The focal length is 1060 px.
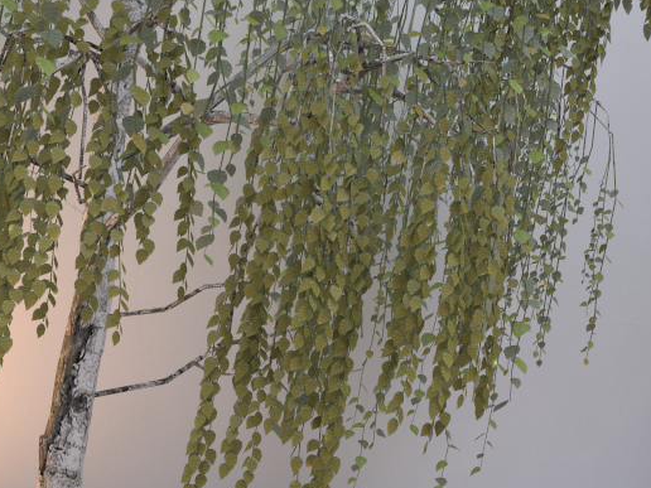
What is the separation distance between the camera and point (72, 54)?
1.63m

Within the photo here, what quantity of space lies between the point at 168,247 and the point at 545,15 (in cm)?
145

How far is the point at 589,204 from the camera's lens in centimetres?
330

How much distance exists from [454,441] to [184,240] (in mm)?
1696

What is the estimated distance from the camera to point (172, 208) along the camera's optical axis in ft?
9.91

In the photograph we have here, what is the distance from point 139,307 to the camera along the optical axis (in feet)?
9.81

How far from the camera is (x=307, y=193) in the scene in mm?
1526

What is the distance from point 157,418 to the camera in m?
2.99

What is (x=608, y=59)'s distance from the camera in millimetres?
3327

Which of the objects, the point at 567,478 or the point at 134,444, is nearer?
the point at 134,444

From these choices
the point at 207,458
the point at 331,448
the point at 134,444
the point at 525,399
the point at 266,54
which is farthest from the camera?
the point at 525,399

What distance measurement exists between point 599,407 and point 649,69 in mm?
1079

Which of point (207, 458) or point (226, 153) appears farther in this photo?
point (226, 153)

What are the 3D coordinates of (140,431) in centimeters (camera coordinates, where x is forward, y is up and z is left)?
(298, -52, 50)

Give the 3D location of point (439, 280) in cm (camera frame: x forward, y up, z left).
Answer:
(318, -11, -33)

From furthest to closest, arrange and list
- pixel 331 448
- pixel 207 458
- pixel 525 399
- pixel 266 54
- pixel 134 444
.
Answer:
pixel 525 399
pixel 134 444
pixel 266 54
pixel 207 458
pixel 331 448

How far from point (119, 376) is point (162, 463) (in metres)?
0.27

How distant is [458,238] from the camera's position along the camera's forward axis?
146 cm

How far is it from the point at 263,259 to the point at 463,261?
284 mm

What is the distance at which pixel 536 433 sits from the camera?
3.23 meters

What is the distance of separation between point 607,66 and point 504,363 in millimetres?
976

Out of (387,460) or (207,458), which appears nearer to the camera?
(207,458)

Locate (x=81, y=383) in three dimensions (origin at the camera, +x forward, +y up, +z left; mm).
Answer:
(2412, -311, 525)
